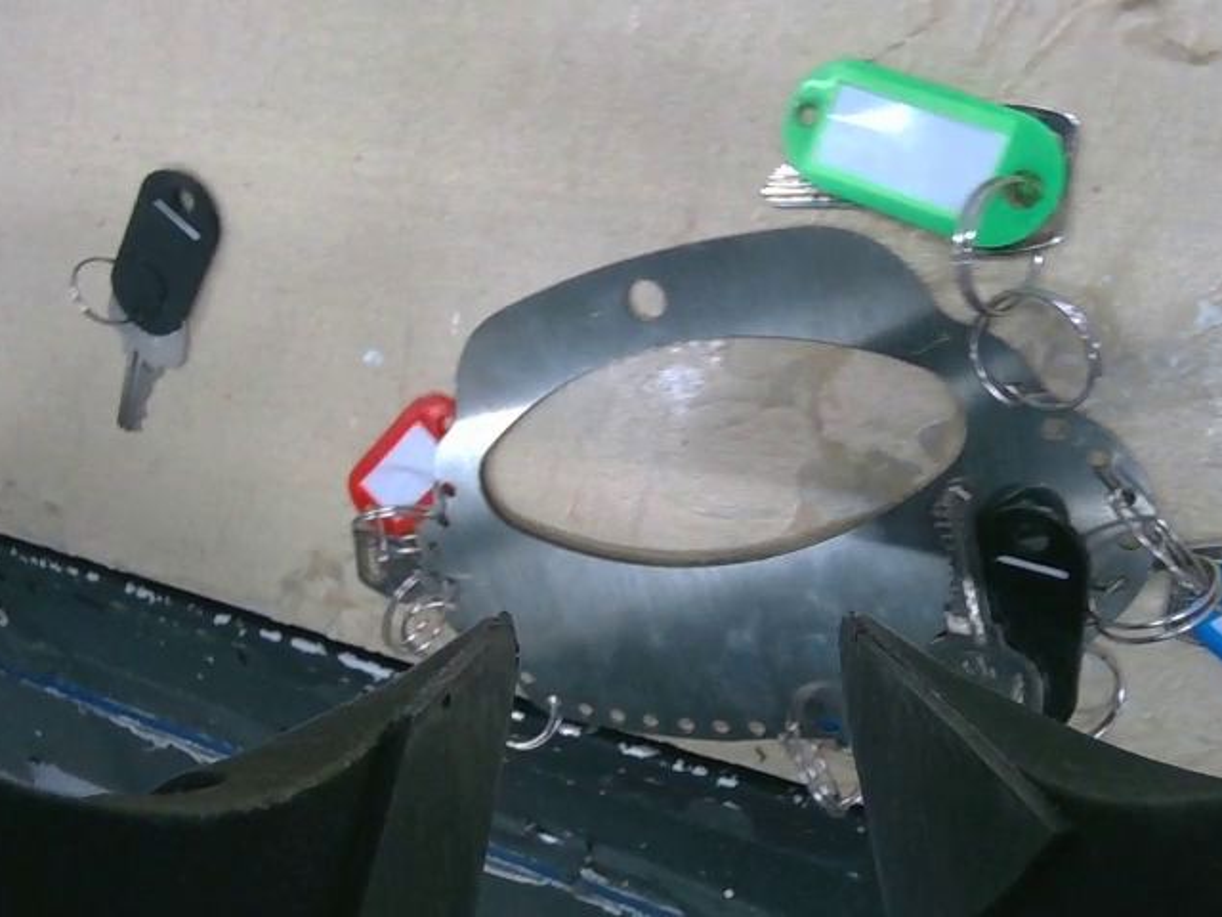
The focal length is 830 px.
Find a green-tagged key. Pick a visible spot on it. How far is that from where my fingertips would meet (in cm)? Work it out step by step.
Where the fingertips would meet: at (678, 617), depth ≈ 14.8 cm
Green-tagged key: at (902, 142), depth ≈ 14.1 cm
Ahead = object depth - fingertip depth = 14.1 - 14.8 = -0.7 cm
Right of the fingertips ≈ 3.8 cm
Down from the fingertips ≈ -8.2 cm
Total distance = sqrt(ahead^2 + right^2 + down^2) = sqrt((-0.7)^2 + 3.8^2 + (-8.2)^2) = 9.1 cm
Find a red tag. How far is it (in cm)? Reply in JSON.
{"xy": [390, 478], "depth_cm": 21.6}
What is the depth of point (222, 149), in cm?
19.4
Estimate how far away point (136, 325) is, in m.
0.224
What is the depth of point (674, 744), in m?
0.225
